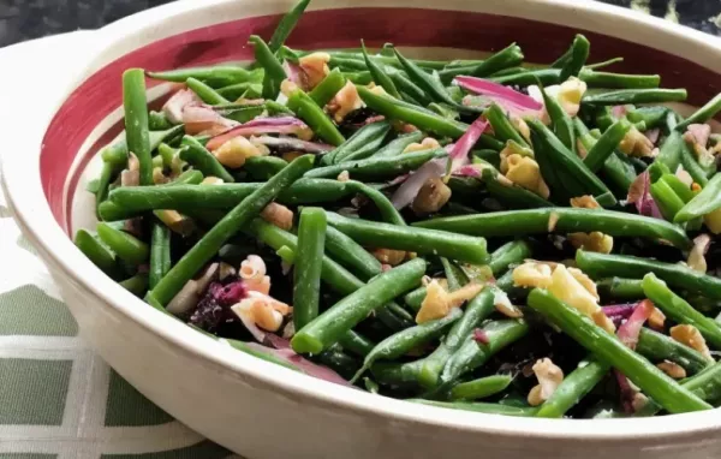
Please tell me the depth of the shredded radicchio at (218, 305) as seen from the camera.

Roughly 38.1 cm

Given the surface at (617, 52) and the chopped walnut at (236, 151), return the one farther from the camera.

The surface at (617, 52)

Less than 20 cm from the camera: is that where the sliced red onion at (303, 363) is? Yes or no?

No

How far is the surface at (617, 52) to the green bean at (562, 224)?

Roughly 14.1 cm

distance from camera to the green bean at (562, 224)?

Roughly 40.1 cm

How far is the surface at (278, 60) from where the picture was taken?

Roughly 46.9 cm

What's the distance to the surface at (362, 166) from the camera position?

Roughly 41.1 cm

